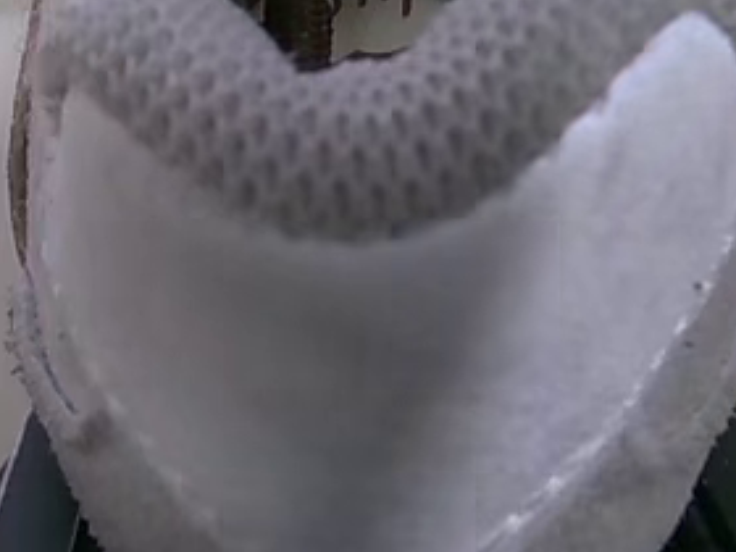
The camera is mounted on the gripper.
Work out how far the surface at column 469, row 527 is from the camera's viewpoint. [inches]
I'd estimate 2 in.
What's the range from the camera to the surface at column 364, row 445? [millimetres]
The camera is 56 mm from the surface at column 364, row 445.
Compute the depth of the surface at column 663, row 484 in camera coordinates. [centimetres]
Looks like 6 cm.
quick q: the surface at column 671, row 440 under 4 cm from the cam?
Nope
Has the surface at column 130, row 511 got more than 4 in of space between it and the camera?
Nope
